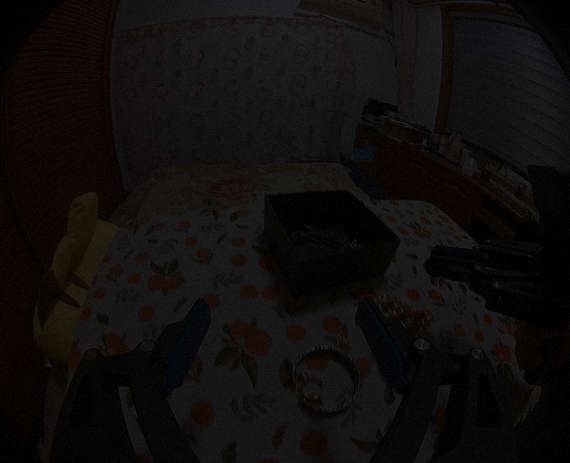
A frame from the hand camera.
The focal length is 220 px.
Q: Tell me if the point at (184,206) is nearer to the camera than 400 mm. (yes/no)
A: no
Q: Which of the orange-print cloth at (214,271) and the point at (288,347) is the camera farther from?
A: orange-print cloth at (214,271)
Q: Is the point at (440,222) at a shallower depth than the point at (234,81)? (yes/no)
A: yes
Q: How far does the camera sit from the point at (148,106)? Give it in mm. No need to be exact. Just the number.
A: 1420
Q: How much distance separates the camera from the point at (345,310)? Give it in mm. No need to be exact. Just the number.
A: 218
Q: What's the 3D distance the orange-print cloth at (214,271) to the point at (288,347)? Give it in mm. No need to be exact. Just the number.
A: 125
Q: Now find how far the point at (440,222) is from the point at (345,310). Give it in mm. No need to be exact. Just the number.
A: 346
